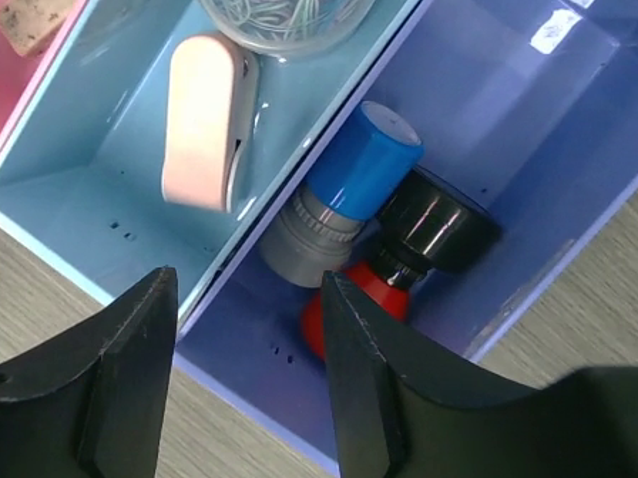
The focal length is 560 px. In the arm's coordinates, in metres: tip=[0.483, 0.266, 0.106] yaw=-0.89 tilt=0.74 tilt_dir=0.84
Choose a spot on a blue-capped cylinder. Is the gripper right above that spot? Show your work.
Blue-capped cylinder: pixel (348, 192)
Spot straight below the gripper: (268, 244)
Error right in the image: about 0.027 m
Error up in the image: about 0.021 m
Image right, in the arm's axes = (cos(yaw), sin(yaw)) = (cos(-0.89), sin(-0.89)) = (0.629, -0.777)
Image up, in the arm's axes = (-sin(yaw), cos(yaw)) = (0.777, 0.629)
Move = error right * image right + error up * image up = 0.027 * (0.629, -0.777) + 0.021 * (0.777, 0.629) = (0.033, -0.008) m
New position = tip + move = (0.483, 0.266) + (0.033, -0.008) = (0.516, 0.258) m
Length of the move = sqrt(0.033^2 + (-0.008)^2) = 0.034 m
Lined up (within 0.02 m)? 0.034 >= 0.02, so no
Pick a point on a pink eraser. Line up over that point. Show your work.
Pink eraser: pixel (204, 137)
Spot straight below the gripper: (268, 244)
Error right in the image: about -0.022 m
Error up in the image: about 0.037 m
Image right, in the arm's axes = (cos(yaw), sin(yaw)) = (cos(-0.89), sin(-0.89)) = (0.629, -0.777)
Image up, in the arm's axes = (-sin(yaw), cos(yaw)) = (0.777, 0.629)
Move = error right * image right + error up * image up = -0.022 * (0.629, -0.777) + 0.037 * (0.777, 0.629) = (0.015, 0.040) m
New position = tip + move = (0.483, 0.266) + (0.015, 0.040) = (0.498, 0.306) m
Length of the move = sqrt(0.015^2 + 0.040^2) = 0.043 m
Lined up to begin with (within 0.02 m)? 0.043 >= 0.02, so no
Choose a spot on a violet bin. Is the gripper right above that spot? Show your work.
Violet bin: pixel (597, 70)
Spot straight below the gripper: (268, 244)
Error right in the image: about 0.116 m
Error up in the image: about 0.063 m
Image right, in the arm's axes = (cos(yaw), sin(yaw)) = (cos(-0.89), sin(-0.89)) = (0.629, -0.777)
Image up, in the arm's axes = (-sin(yaw), cos(yaw)) = (0.777, 0.629)
Move = error right * image right + error up * image up = 0.116 * (0.629, -0.777) + 0.063 * (0.777, 0.629) = (0.122, -0.051) m
New position = tip + move = (0.483, 0.266) + (0.122, -0.051) = (0.605, 0.215) m
Length of the move = sqrt(0.122^2 + (-0.051)^2) = 0.132 m
Lined up (within 0.02 m)? 0.132 >= 0.02, so no
